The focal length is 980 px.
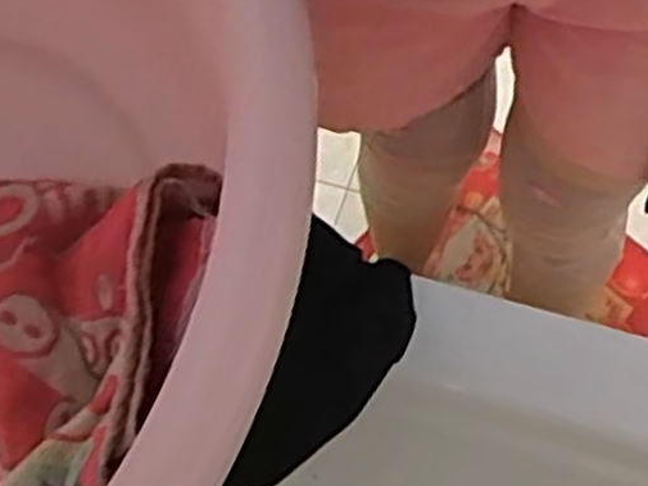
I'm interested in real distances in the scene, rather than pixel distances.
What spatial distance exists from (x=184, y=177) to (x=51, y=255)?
0.197ft

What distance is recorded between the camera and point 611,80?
1.910 ft

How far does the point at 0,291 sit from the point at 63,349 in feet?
0.100

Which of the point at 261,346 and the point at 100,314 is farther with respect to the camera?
the point at 100,314

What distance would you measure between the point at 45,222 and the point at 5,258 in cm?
2.1

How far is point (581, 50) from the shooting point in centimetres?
58.5

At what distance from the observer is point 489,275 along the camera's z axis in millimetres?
1268

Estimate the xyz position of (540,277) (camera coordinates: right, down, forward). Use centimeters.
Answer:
(20.4, 3.3, 90.6)

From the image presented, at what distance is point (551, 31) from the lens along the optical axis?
596 mm

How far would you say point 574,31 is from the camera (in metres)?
0.573

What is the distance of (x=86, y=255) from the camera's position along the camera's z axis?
377mm

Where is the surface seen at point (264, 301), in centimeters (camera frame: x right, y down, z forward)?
(-1.4, 1.4, 24.3)

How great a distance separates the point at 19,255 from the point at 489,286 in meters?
0.936

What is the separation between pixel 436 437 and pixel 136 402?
24.4 centimetres

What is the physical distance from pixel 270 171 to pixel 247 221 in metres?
0.014

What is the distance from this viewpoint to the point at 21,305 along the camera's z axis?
378 millimetres

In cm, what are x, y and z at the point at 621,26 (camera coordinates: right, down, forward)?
(16.9, -12.3, 54.1)

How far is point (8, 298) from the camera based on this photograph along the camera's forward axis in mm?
376

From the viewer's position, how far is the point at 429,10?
58.8 cm
